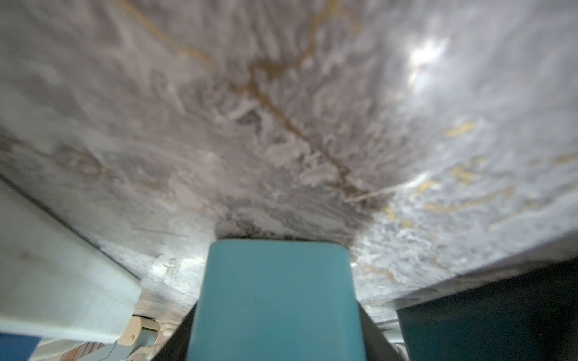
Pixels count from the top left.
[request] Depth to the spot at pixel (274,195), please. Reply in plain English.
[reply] The camera sees the spot at pixel (274,195) at a depth of 4.9 cm.
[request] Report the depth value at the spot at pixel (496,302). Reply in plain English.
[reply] The estimated depth of the spot at pixel (496,302) from the camera is 7.5 cm.
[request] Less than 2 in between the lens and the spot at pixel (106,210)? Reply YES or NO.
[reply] NO
